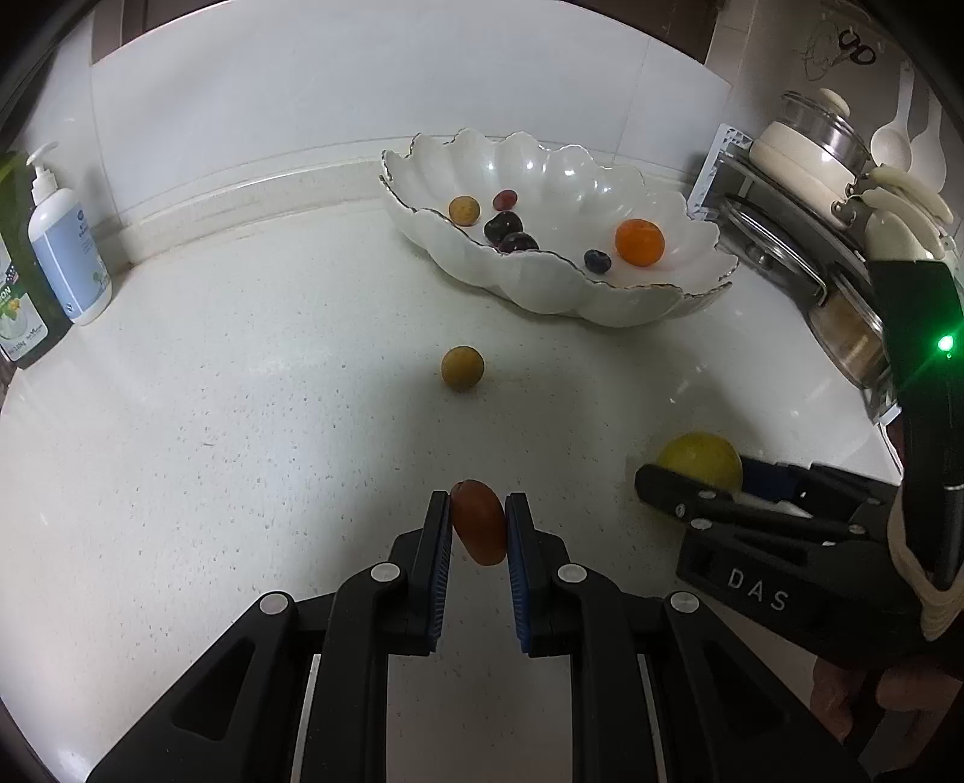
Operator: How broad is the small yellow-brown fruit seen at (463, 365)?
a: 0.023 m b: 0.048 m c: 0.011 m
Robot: a
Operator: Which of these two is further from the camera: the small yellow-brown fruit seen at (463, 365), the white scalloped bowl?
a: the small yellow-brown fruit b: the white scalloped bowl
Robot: b
